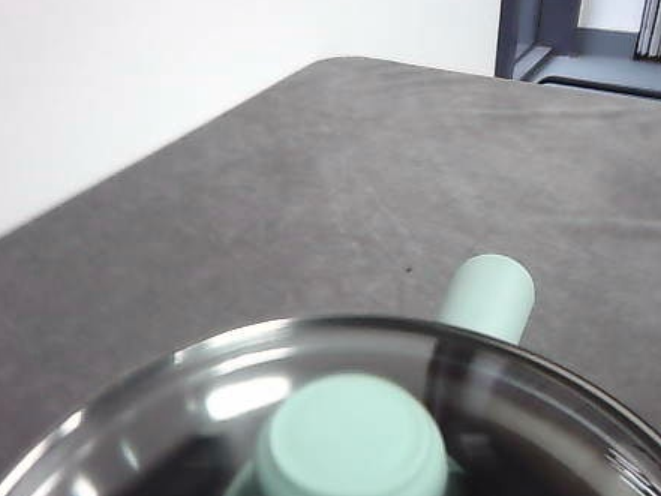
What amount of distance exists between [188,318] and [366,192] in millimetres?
195

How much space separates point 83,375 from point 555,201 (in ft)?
1.190

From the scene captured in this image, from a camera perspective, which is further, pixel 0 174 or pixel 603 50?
pixel 603 50

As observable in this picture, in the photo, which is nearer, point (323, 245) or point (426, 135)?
point (323, 245)

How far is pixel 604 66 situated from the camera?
9.777 feet

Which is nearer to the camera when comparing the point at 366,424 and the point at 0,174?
the point at 366,424

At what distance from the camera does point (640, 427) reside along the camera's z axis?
0.141 meters

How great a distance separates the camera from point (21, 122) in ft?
1.664

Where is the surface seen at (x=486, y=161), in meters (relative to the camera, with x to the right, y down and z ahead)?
(0.134, -0.075, 0.589)

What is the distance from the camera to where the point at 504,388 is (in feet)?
0.494

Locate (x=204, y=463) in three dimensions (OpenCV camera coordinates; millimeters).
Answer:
(-20, 34, 107)

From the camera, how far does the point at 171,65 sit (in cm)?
62.0

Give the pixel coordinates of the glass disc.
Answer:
(343, 489)

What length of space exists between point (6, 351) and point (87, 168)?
8.13 inches

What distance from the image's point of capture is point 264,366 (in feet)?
0.524

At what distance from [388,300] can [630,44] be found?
3012mm

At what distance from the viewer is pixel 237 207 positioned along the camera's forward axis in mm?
538

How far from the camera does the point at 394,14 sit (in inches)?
37.55
